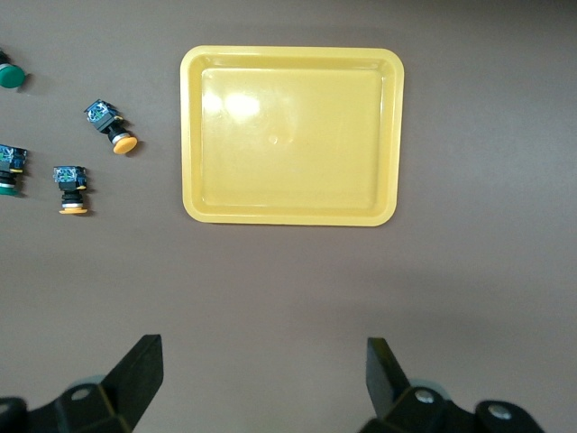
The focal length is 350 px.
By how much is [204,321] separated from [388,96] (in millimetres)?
479

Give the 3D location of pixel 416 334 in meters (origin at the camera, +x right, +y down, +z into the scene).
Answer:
(0.217, 0.200, 0.597)

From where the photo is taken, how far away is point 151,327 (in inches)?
23.79

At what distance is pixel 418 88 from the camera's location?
545 mm

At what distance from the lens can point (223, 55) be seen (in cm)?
52.2

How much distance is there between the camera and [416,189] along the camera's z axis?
56.6cm

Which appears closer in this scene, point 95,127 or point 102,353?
point 95,127

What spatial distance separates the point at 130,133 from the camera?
0.561 meters

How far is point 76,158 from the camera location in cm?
56.9

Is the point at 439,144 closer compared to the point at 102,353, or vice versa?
the point at 439,144

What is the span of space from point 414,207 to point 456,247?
100mm

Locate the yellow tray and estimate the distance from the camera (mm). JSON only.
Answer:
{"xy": [290, 135], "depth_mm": 559}

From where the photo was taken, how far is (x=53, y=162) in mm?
570

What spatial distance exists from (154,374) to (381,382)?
0.090 m

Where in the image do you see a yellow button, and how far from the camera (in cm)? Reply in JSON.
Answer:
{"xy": [111, 124], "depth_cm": 53.7}

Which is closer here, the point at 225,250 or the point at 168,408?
the point at 225,250

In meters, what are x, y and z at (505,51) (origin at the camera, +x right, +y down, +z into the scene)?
(0.332, -0.257, 0.535)

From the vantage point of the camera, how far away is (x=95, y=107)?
53.2 cm

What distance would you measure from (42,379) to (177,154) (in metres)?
0.474
